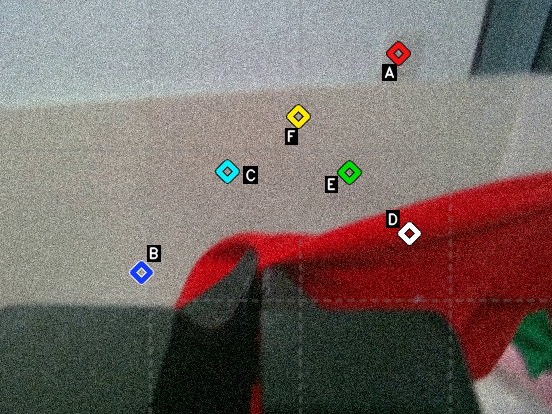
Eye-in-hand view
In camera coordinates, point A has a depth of 66.7 centimeters.
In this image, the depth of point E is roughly 71.5 centimeters.
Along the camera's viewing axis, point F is 62.2 centimeters out.
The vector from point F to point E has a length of 17.5 centimeters.
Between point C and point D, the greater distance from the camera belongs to point C.
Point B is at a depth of 65.9 centimeters.
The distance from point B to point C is 26.1 centimeters.
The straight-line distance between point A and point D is 64.6 centimeters.
